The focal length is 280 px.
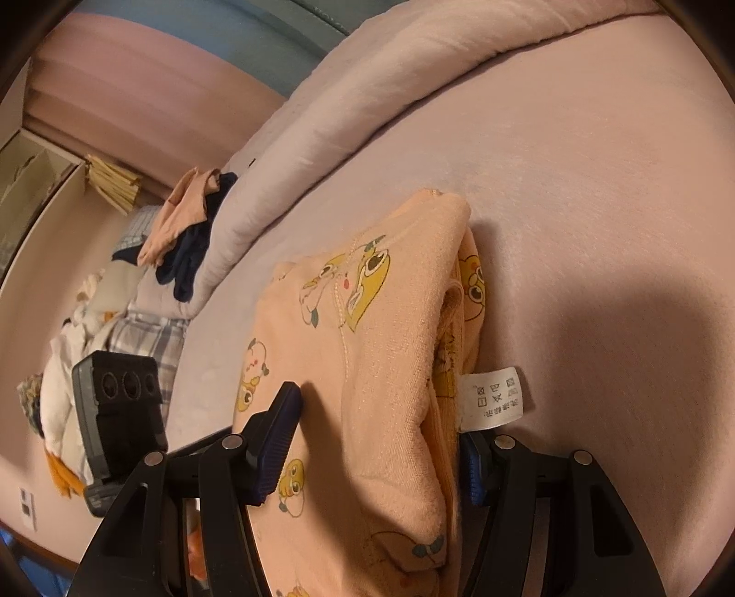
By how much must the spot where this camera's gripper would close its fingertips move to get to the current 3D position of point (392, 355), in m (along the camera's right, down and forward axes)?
(0.006, -0.022, -0.047)

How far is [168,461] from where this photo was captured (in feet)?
0.205

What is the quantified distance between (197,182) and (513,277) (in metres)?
0.551

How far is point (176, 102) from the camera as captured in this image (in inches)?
24.21

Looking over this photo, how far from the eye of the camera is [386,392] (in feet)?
0.259

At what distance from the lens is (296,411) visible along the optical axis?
0.112m

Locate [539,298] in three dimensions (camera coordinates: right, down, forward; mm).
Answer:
(63, -3, 91)

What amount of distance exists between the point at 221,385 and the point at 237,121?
90.2 centimetres

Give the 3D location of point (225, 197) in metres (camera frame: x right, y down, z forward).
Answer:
(-0.247, -0.189, 0.420)

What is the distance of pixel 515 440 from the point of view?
0.073 m

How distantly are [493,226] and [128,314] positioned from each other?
3.010 feet

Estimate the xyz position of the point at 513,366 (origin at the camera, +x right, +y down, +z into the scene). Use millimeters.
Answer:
(51, 21, 89)

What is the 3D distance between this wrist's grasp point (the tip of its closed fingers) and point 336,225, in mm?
143

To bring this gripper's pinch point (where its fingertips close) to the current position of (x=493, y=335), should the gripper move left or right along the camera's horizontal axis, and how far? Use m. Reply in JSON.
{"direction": "right", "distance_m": 0.046}

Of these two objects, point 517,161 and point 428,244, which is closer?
point 428,244

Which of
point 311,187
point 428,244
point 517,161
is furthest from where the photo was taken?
point 311,187

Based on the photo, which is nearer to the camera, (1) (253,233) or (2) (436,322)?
(2) (436,322)

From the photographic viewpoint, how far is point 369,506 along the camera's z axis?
0.246 feet

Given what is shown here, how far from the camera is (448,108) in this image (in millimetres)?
181

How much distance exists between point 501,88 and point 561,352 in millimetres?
193

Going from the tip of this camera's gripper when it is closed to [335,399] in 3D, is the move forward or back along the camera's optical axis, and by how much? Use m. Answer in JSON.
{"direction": "back", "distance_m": 0.024}

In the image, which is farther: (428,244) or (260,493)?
(428,244)

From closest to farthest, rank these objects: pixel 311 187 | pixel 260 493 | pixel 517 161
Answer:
pixel 260 493 → pixel 517 161 → pixel 311 187

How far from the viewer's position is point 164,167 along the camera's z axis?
0.830 m

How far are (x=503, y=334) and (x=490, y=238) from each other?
0.149 ft

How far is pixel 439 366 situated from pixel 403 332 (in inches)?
0.71

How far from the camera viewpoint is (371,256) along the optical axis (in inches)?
4.27
